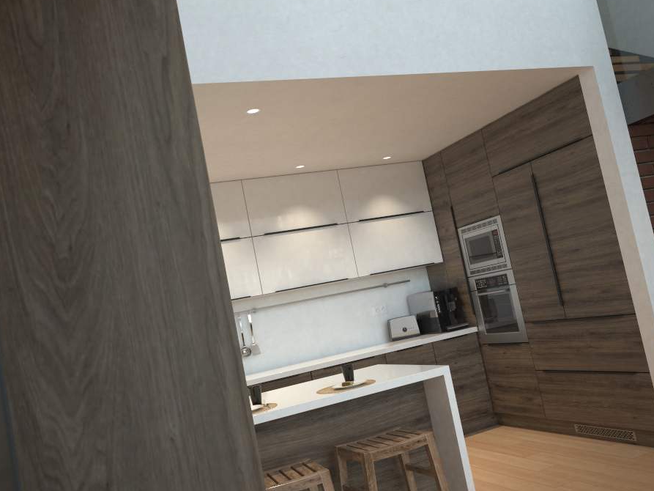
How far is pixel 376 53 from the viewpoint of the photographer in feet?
11.3

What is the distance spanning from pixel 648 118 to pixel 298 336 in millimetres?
3125

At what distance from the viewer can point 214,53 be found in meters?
3.10

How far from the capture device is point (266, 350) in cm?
543

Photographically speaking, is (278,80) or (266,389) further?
(266,389)

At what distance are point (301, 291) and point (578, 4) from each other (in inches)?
120

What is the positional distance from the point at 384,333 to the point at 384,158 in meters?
1.57

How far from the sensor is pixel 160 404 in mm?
533

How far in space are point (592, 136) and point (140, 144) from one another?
4.06 meters

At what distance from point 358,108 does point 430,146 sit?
163 centimetres

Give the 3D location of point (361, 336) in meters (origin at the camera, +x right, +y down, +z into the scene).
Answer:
(0.31, 0.80, 5.78)

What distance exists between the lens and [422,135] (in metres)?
4.99

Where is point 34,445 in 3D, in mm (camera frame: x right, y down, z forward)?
(-223, 152, 494)

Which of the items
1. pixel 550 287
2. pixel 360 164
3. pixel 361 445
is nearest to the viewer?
pixel 361 445

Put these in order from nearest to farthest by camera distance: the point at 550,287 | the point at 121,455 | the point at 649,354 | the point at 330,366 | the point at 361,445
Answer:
the point at 121,455
the point at 361,445
the point at 649,354
the point at 550,287
the point at 330,366

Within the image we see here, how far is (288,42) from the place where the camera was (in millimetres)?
3262

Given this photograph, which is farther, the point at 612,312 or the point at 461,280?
the point at 461,280

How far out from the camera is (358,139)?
15.5 feet

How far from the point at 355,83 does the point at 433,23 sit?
1.93ft

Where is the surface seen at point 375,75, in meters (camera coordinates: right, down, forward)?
(0.25, -0.90, 3.43)

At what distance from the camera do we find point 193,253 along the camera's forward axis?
56 cm

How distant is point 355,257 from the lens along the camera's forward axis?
18.1 ft

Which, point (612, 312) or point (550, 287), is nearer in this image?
point (612, 312)
